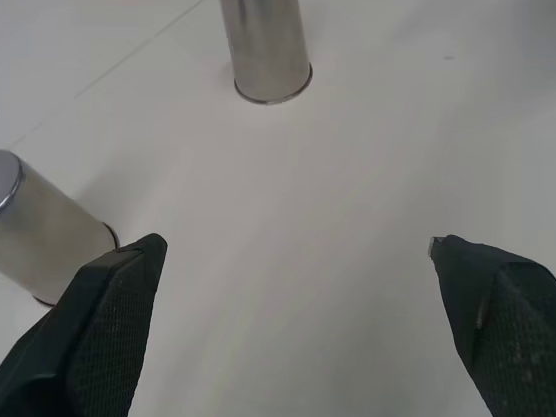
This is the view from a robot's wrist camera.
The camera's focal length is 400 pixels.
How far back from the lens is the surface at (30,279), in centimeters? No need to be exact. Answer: 20
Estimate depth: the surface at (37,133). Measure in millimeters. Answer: 309
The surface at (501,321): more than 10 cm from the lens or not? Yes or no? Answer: No
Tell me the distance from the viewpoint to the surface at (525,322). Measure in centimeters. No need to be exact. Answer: 7
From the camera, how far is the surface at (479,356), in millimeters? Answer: 78
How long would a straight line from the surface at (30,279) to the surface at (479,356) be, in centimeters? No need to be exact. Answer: 21
